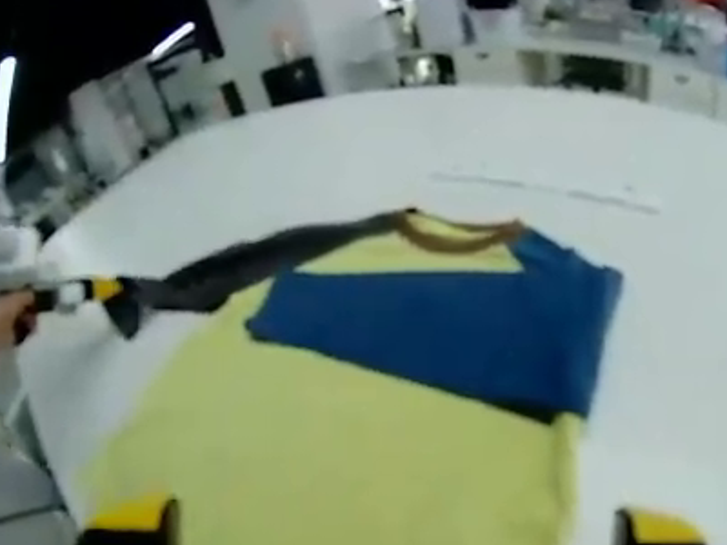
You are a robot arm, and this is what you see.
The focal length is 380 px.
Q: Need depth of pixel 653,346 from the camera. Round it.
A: Roughly 22 cm.
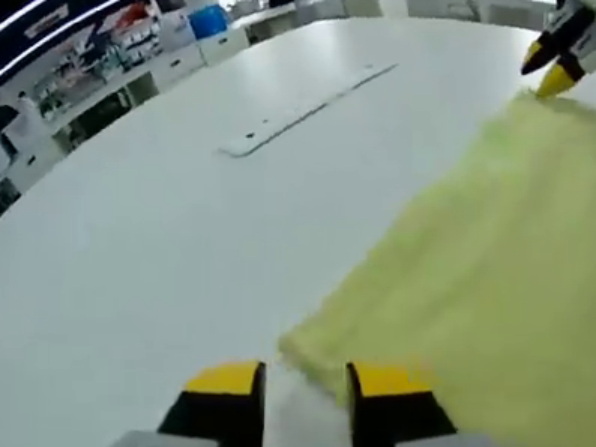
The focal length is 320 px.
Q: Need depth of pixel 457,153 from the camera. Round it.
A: Roughly 23 cm.
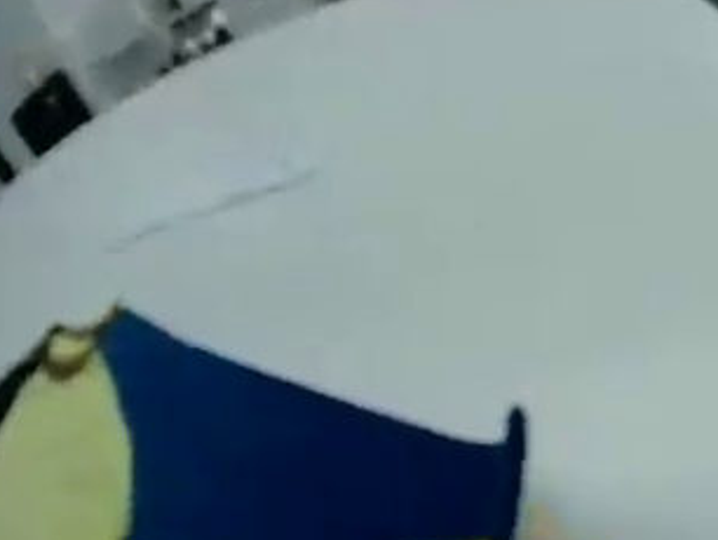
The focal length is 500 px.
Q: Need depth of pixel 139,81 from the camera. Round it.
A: Roughly 263 cm.
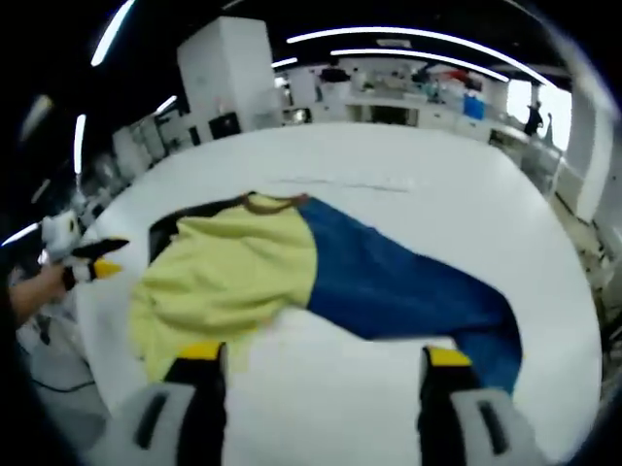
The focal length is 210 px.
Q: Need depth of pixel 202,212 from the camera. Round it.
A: Roughly 35 cm.
